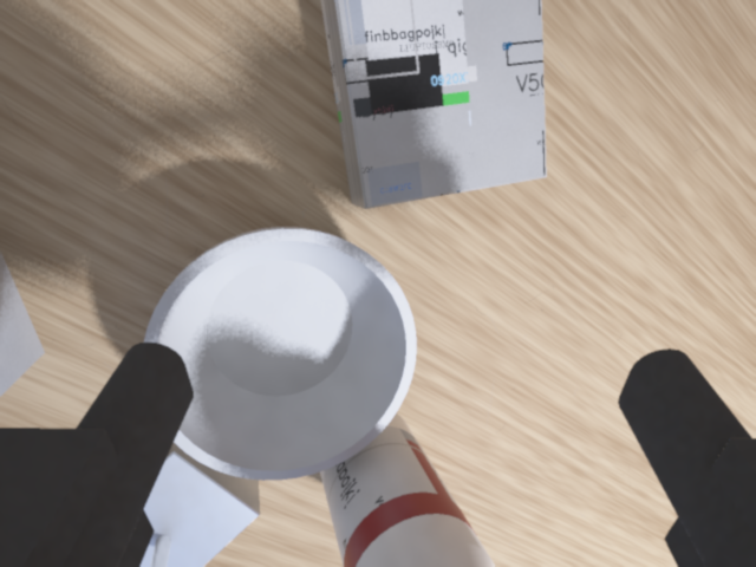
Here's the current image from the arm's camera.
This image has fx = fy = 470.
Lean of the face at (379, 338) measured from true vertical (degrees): 27°
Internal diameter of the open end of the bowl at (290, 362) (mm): 77 millimetres
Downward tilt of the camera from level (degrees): 68°
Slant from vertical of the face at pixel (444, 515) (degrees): 1°
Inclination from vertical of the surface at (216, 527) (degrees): 90°
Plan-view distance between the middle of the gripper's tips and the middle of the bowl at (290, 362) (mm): 26 millimetres
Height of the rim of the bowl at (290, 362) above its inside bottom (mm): 29 millimetres
